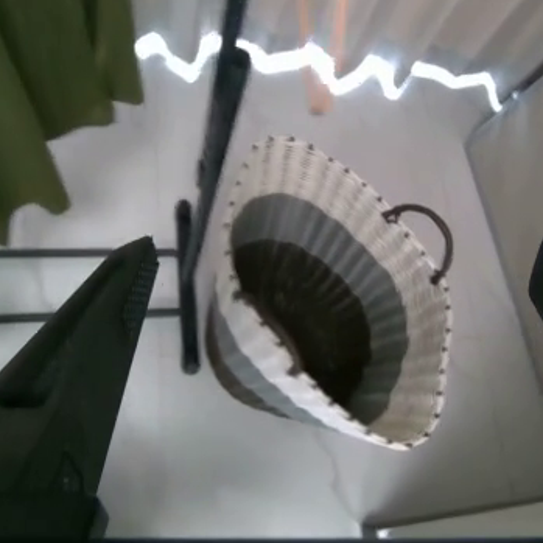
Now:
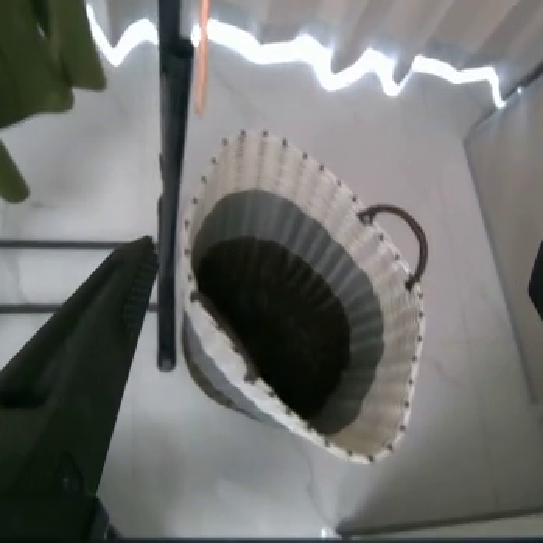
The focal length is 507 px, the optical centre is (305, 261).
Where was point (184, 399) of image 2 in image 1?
[207, 401]
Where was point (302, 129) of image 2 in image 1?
[310, 135]
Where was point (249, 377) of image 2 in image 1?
[293, 370]
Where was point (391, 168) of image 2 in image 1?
[397, 171]
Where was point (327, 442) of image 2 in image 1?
[368, 431]
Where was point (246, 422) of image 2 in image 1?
[270, 421]
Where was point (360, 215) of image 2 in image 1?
[385, 214]
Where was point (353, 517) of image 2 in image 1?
[380, 510]
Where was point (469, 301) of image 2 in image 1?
[476, 297]
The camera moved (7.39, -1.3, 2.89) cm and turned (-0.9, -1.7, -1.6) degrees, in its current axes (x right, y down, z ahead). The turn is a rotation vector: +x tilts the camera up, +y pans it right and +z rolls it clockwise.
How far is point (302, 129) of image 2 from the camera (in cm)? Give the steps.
Match in image 1: (310, 135)
Lens distortion: small
Without the rotation = (310, 135) rotated by (0.9, 1.7, 1.6) degrees = (329, 127)
Parallax in x = 329 − 302 = 27 px
Pixels from centre = 329 − 305 = 24 px
Depth = (focal length × move right − pixels from centre × move ahead) / parallax = (507 × 7.39 − 24 × 2.89) / 27 = (3746.73 − 69.36) / 27 = 3677.37 / 27 = 136.2 cm
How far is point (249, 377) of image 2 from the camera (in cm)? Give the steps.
Match in image 1: (293, 370)
Lens distortion: small
Without the rotation = (293, 370) rotated by (0.9, 1.7, 1.6) degrees = (305, 361)
Parallax in x = 305 − 249 = 56 px
Pixels from centre = 305 − 305 = 0 px
Depth = (focal length × move right − pixels from centre × move ahead) / parallax = (507 × 7.39 − 0 × 2.89) / 56 = (3746.73 − 0) / 56 = 3746.73 / 56 = 66.9 cm
